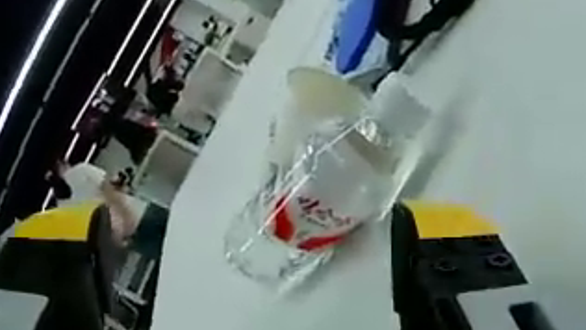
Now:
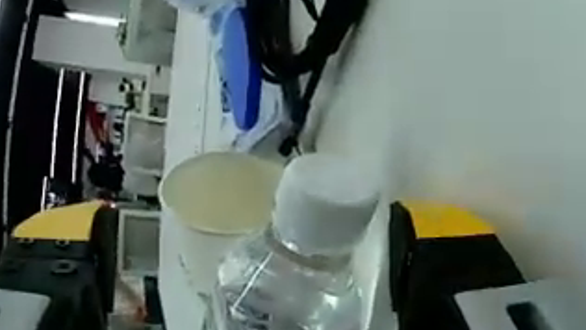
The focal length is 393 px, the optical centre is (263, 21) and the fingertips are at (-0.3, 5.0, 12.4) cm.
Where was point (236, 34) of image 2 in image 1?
[364, 2]
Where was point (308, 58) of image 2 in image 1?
[416, 30]
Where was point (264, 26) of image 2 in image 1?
[392, 1]
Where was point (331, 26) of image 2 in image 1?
[439, 14]
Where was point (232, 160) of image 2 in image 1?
[334, 80]
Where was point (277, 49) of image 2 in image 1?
[395, 18]
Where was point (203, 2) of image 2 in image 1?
out of view
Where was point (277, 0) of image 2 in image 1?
out of view
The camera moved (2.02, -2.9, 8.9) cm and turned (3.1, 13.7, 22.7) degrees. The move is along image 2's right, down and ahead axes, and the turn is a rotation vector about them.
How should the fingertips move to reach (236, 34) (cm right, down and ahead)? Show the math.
Same point in image 1: (364, 2)
Lens distortion: small
Without the rotation = (364, 2) rotated by (-3.1, -13.7, -22.7) degrees = (260, 5)
Disparity in y = 5 - 34 = -29 px
Pixels from centre = 5 - 21 = -16 px
Depth = (focal length · move down - pixels from centre · move ahead) / disparity = (393 · (-2.9) - (-16) · 8.9) / (-29) = (-1139.7 - (-142.4)) / (-29) = -997.3 / (-29) = 34.4 cm
Right of the camera = (x - centre x) · depth / focal length = (236 - 263) · 34.4 / 393 = -2.4 cm
Down from the camera = (y - centre y) · depth / focal length = (34 - 21) · 34.4 / 393 = 1.1 cm
From the fingertips = (right, down, depth) - fingertips = (-2.4, 1.1, 34.4) - (-0.3, 5.0, 12.4) = (-2.1, -3.9, 22.0) cm
Between the fingers? no
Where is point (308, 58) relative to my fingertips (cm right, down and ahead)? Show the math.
Same point in image 1: (416, 30)
Lens distortion: small
Without the rotation = (416, 30) rotated by (-3.1, -13.7, -22.7) degrees = (314, 11)
Disparity in y = 11 - 58 = -47 px
Pixels from centre = 11 - 21 = -10 px
Depth = (focal length · move down - pixels from centre · move ahead) / disparity = (393 · (-2.9) - (-10) · 8.9) / (-47) = (-1139.7 - (-89)) / (-47) = -1050.7 / (-47) = 22.4 cm
Right of the camera = (x - centre x) · depth / focal length = (308 - 263) · 22.4 / 393 = 2.6 cm
Down from the camera = (y - centre y) · depth / focal length = (58 - 21) · 22.4 / 393 = 2.1 cm
From the fingertips = (right, down, depth) - fingertips = (2.6, 2.1, 22.4) - (-0.3, 5.0, 12.4) = (2.9, -2.9, 10.0) cm
Between the fingers? no
